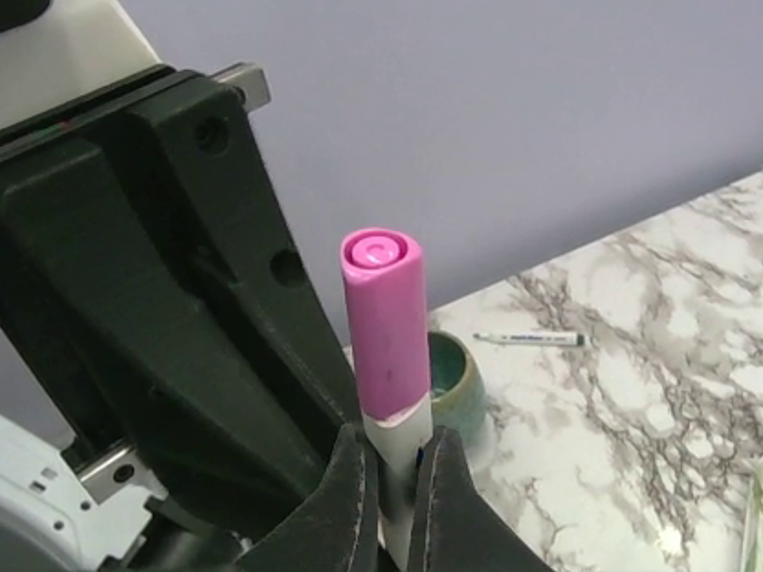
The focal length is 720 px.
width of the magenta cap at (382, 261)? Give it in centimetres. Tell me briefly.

The width of the magenta cap at (382, 261) is 1.1 cm.

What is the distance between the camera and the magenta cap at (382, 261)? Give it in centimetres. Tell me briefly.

The magenta cap at (382, 261) lies at roughly 10.2 cm from the camera.

